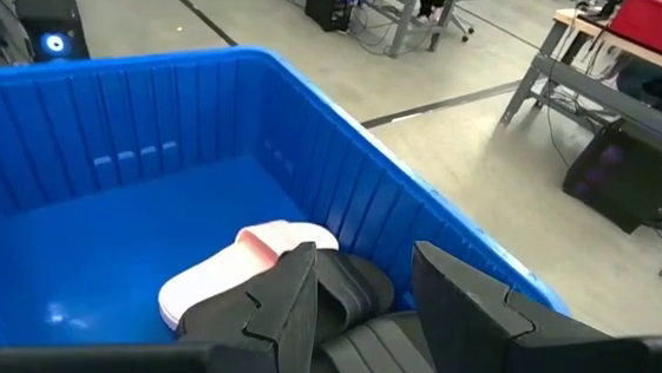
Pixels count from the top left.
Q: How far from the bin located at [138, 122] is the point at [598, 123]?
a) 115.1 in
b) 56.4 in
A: a) 115.1 in
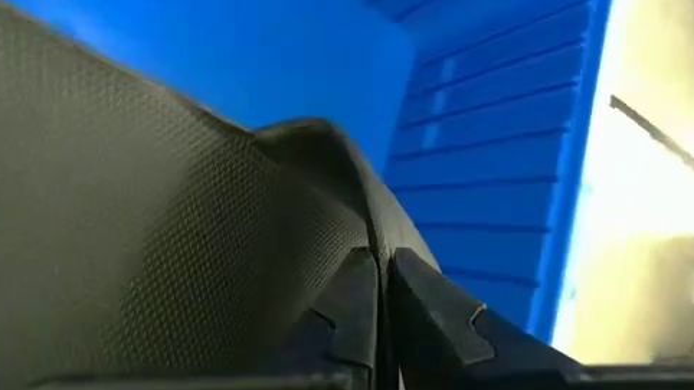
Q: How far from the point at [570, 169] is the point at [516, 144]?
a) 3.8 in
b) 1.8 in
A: b) 1.8 in
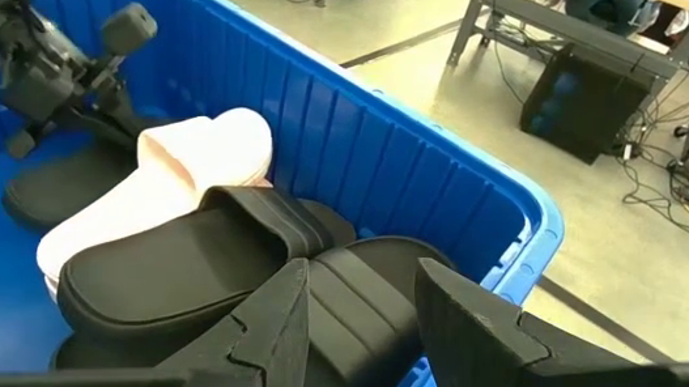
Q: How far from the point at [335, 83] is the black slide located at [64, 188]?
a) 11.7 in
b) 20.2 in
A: a) 11.7 in
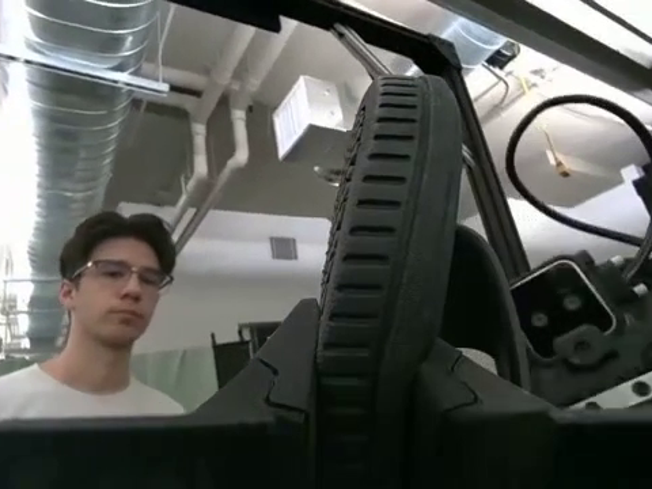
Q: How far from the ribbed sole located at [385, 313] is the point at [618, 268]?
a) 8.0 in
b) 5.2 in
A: a) 8.0 in
